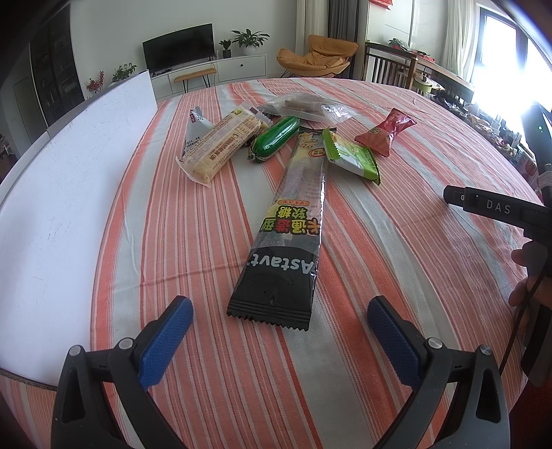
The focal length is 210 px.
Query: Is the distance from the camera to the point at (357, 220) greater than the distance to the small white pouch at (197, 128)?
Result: Nope
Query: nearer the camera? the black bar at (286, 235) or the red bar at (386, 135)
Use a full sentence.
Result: From the camera's viewpoint, the closer of the black bar at (286, 235) and the red bar at (386, 135) is the black bar.
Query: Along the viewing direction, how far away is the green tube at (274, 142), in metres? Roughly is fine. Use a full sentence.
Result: The green tube at (274, 142) is at a depth of 0.18 metres.
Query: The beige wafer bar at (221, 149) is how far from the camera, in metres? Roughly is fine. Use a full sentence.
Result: Measured from the camera, the beige wafer bar at (221, 149) is 0.17 metres away.
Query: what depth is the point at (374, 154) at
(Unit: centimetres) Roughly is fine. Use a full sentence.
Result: The camera is separated from the point at (374, 154) by 21 centimetres.
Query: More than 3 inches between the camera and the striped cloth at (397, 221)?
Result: Yep
